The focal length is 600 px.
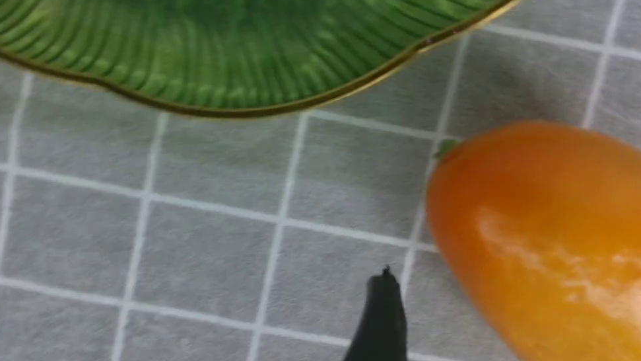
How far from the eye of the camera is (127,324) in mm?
214

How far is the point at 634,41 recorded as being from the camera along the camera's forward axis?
20.2cm

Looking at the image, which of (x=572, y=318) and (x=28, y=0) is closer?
(x=572, y=318)

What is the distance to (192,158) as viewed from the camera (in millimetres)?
208

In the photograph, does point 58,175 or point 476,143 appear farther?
point 58,175

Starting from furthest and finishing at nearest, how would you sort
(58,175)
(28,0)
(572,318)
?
(58,175) > (28,0) > (572,318)

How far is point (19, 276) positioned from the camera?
213 mm

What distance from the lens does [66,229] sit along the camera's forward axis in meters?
0.211

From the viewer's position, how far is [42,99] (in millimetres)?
208

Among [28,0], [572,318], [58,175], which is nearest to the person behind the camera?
[572,318]

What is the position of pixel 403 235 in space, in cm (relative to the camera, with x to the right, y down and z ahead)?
(2.9, 1.9, 21.0)

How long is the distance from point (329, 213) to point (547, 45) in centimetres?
9.4

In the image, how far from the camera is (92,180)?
21.0 cm

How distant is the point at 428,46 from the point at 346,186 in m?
0.060

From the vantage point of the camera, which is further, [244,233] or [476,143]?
[244,233]

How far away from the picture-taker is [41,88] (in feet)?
0.681

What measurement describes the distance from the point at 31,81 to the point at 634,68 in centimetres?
20.6

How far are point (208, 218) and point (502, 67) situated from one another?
11.4cm

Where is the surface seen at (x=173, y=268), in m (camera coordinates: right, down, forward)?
(-0.052, 0.031, 0.212)

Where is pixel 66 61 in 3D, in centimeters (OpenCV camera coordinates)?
(-7.4, -3.5, 17.5)

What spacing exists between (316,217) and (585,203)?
8.9 cm

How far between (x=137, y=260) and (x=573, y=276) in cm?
14.2

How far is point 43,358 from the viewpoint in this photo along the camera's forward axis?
0.216m
